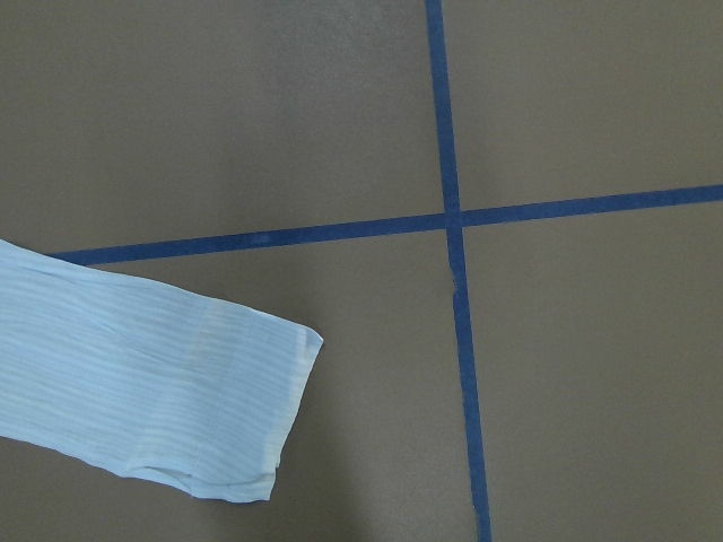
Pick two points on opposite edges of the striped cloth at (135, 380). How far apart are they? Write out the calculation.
Real size: about 12.3 cm
Opposite edges: (110, 470), (163, 283)
Apparent size = sqrt((163 - 110)^2 + (470 - 283)^2) = 194 px
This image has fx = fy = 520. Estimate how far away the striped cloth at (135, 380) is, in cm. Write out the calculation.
Distance from the camera = focal length * real size / apparent size = 520 * 12.3 / 194 = 33.0 cm
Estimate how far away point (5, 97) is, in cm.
33.0
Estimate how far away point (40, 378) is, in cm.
33.1
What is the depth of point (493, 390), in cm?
32.9
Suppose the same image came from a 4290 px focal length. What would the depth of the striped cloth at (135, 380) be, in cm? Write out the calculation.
Distance from the camera = focal length * real size / apparent size = 4290 * 12.3 / 194 = 272.0 cm
